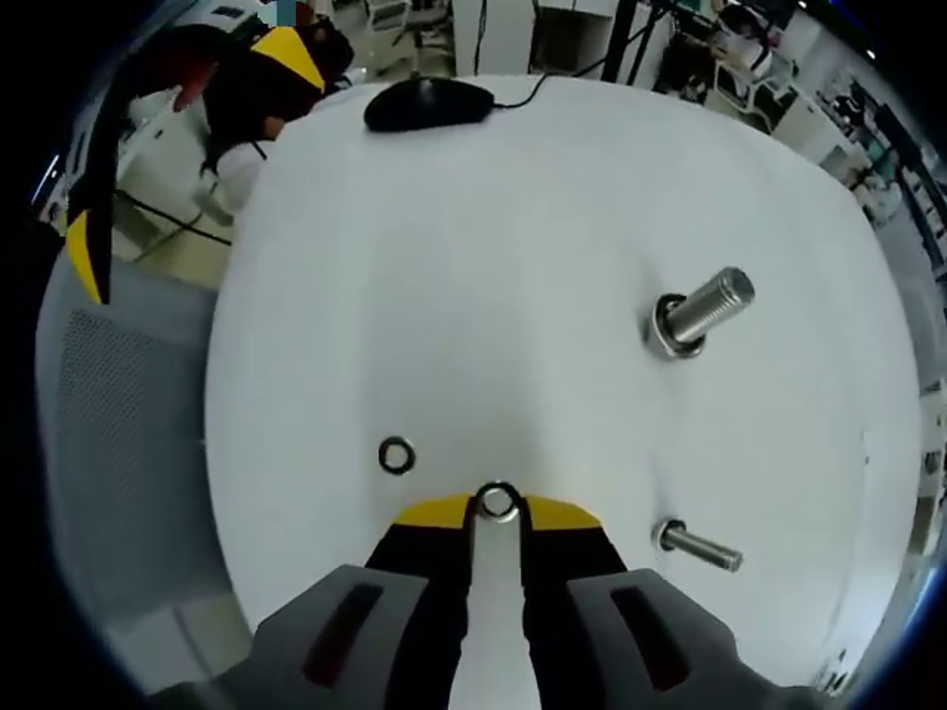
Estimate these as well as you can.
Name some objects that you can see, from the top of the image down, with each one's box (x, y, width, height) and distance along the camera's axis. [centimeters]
- black computer mouse: [364, 78, 130, 55]; 18.2 cm
- silver metal bolt: [647, 268, 108, 91]; 12.9 cm
- silver metal bolt: [656, 519, 88, 53]; 11.7 cm

